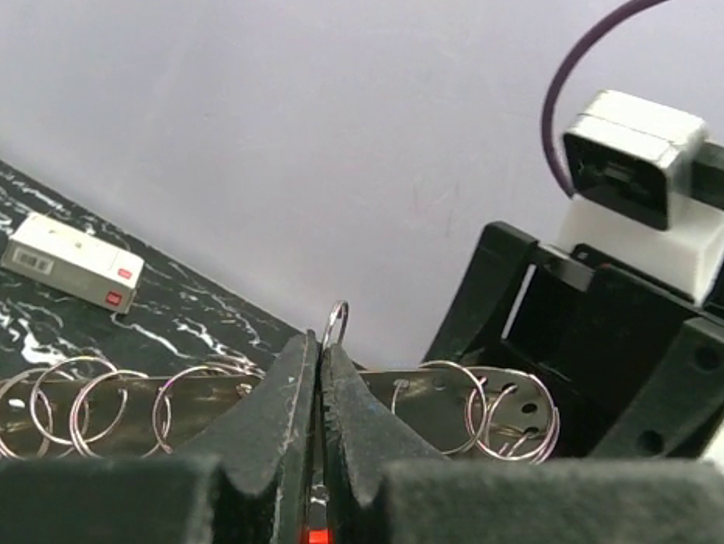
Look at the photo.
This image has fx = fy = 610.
What about the small white box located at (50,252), within 21 centimetres of the jaw tips? (Y/N) N
